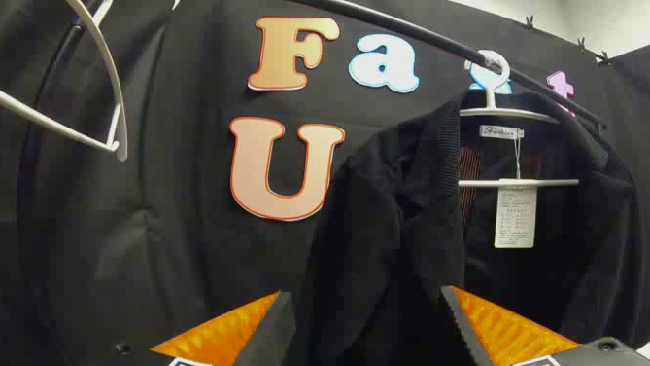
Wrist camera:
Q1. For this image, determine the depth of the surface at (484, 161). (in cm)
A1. Approximately 34.1 centimetres.

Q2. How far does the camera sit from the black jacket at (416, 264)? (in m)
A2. Approximately 0.297 metres.

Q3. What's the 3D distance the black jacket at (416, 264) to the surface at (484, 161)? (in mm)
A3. Approximately 166 millimetres.

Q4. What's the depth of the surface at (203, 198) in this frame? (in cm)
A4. Approximately 90.7 centimetres.

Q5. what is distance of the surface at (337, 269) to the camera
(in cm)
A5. Approximately 34.0 centimetres.

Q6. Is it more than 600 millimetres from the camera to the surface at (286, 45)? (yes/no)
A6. Yes.

